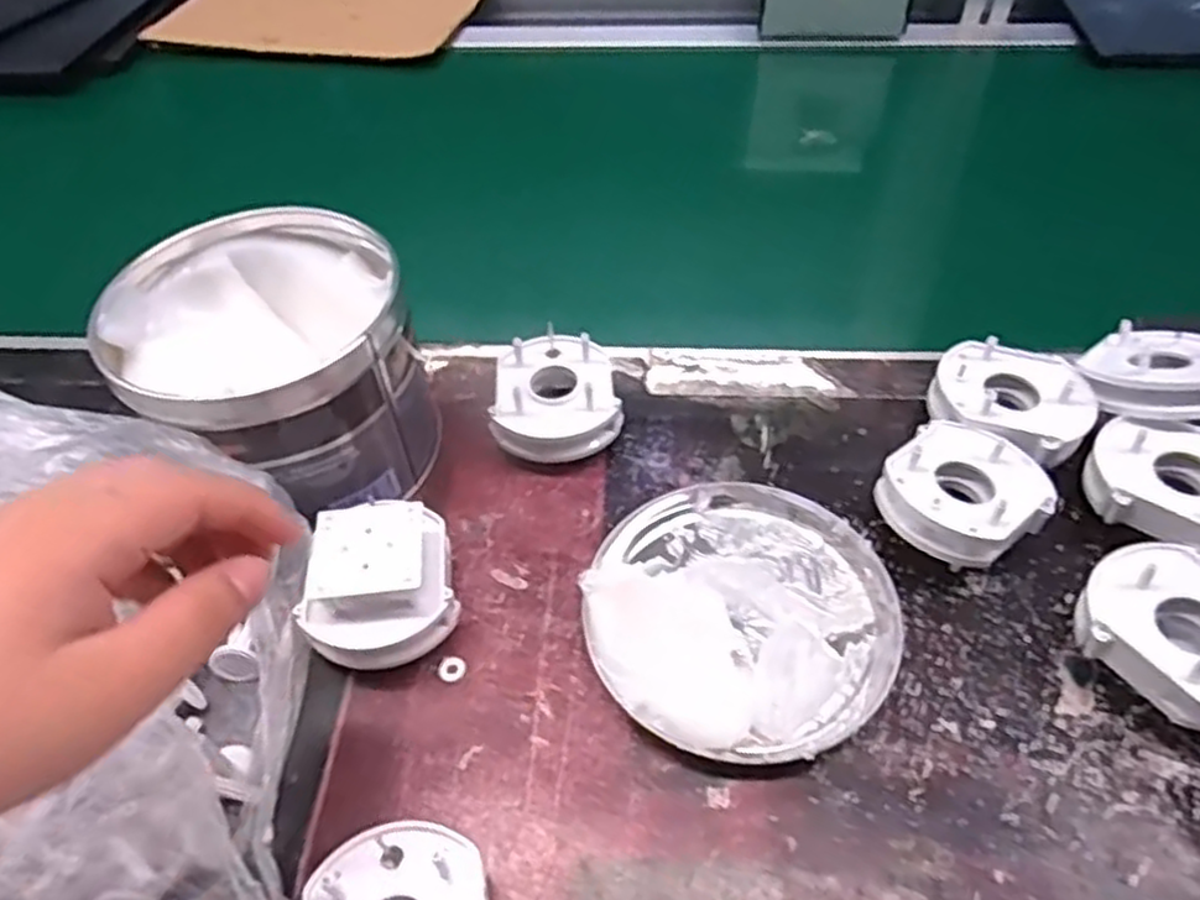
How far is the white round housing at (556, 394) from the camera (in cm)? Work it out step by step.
Edges: (551, 324), (551, 464)
Physical size ≈ 7.1 cm
Size in pixels = 464 - 324 = 140 px
Focal length ≈ 850 px
Distance from the camera = focal length × physical size / size in pixels = 850 × 7.1 / 140 = 43.1 cm
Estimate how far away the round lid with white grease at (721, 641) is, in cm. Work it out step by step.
Edges: (582, 622), (903, 622)
Physical size ≈ 13.6 cm
Size in pixels = 903 - 582 = 321 px
Distance from the camera = focal length × physical size / size in pixels = 850 × 13.6 / 321 = 36.0 cm
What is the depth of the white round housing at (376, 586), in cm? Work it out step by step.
Edges: (376, 502), (376, 670)
Physical size ≈ 7.1 cm
Size in pixels = 670 - 502 = 168 px
Distance from the camera = focal length × physical size / size in pixels = 850 × 7.1 / 168 = 35.9 cm
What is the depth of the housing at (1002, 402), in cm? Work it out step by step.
Edges: (938, 361), (1093, 428)
Physical size ≈ 8.3 cm
Size in pixels = √((1093 - 938)² + (428 - 361)²) = 169 px
Distance from the camera = focal length × physical size / size in pixels = 850 × 8.3 / 169 = 41.7 cm
